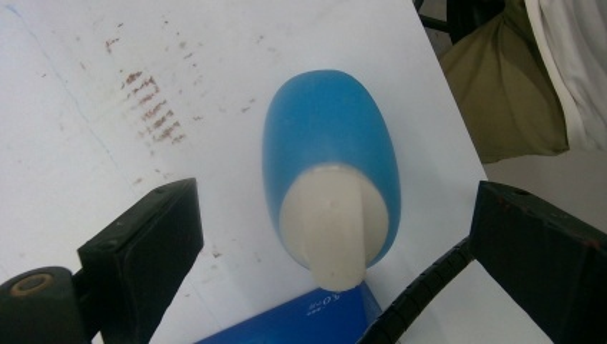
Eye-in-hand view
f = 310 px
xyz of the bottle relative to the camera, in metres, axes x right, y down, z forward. [0.008, 0.003, 0.094]
